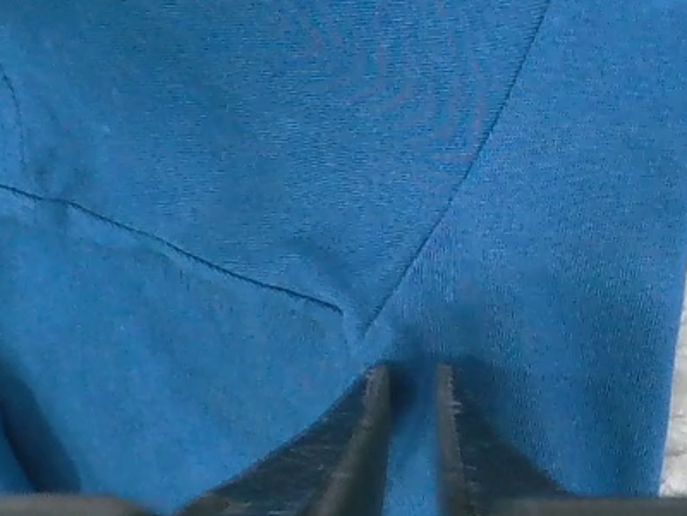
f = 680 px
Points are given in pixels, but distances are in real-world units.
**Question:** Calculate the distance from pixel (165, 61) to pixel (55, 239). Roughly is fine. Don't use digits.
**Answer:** Six centimetres

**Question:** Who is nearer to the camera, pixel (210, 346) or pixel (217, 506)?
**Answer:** Pixel (217, 506)

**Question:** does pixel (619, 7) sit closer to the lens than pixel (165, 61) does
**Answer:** Yep

